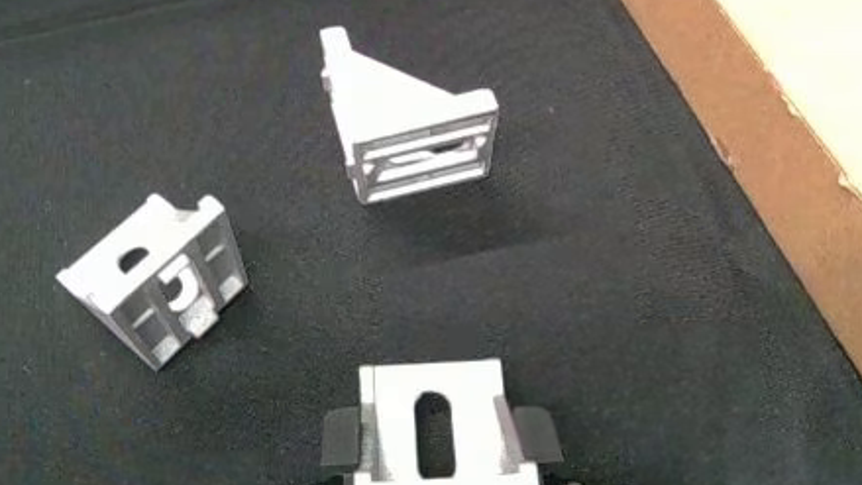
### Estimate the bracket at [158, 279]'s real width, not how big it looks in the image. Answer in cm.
~3.5 cm

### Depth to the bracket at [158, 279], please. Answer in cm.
~17.2 cm

